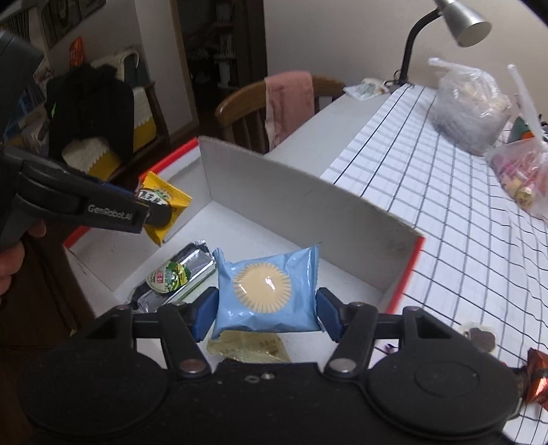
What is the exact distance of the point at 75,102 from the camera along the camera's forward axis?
1010 millimetres

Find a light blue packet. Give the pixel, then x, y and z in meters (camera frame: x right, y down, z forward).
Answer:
(265, 291), at (-0.002, 0.031, 0.132)

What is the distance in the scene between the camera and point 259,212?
321 millimetres

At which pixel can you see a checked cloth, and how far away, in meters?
(445, 205), 0.352 meters

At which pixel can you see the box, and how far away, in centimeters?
[291, 202], 27.1 centimeters

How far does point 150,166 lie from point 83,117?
0.662 metres

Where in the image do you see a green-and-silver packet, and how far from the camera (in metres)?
(171,277), 0.254 metres

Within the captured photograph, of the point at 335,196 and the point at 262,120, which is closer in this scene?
the point at 335,196

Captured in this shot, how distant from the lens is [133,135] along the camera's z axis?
1.395 m

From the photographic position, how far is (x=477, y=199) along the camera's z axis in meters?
0.358

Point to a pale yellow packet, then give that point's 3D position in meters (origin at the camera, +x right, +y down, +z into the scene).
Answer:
(249, 347), at (-0.016, 0.091, 0.188)

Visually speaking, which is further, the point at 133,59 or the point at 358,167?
the point at 133,59

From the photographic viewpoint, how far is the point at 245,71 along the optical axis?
7.608 feet

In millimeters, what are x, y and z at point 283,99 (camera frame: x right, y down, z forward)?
(39, -392, 680)

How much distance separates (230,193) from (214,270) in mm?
104

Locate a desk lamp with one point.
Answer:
(455, 20)

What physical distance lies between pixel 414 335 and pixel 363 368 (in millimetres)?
24

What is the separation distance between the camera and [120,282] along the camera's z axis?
11.15 inches

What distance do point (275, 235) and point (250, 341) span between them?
0.529 ft

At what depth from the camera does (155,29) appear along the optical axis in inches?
48.47

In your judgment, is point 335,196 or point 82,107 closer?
point 335,196

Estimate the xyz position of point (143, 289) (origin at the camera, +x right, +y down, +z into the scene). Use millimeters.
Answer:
(-143, 64, 258)

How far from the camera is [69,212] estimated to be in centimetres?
9.0
